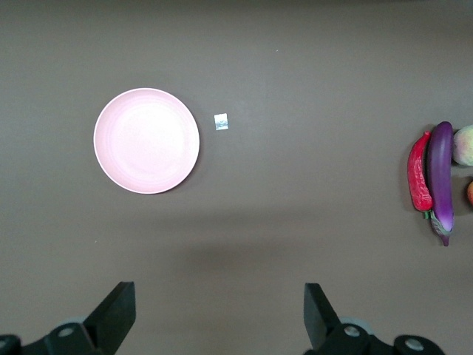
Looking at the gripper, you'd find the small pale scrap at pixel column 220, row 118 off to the left in this shot.
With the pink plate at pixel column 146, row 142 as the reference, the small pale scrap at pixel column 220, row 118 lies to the right in the picture.
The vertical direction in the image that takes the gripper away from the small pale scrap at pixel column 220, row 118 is down.
